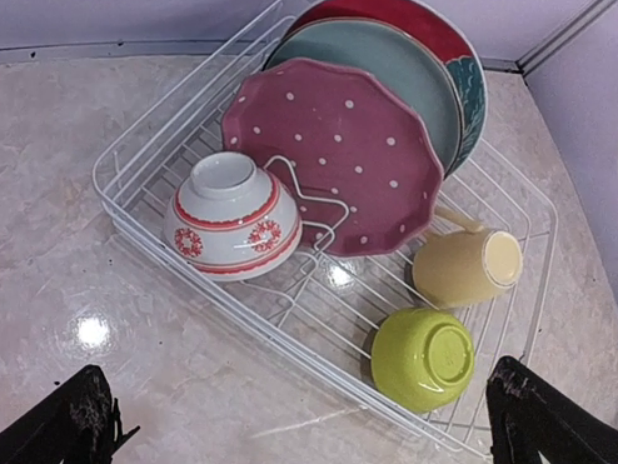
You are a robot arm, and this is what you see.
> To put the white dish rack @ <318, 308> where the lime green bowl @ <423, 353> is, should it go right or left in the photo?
right
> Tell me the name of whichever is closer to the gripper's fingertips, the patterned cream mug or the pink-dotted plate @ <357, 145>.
the pink-dotted plate
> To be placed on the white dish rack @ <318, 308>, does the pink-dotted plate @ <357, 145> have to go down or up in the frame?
down
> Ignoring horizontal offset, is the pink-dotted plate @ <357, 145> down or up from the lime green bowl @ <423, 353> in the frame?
up
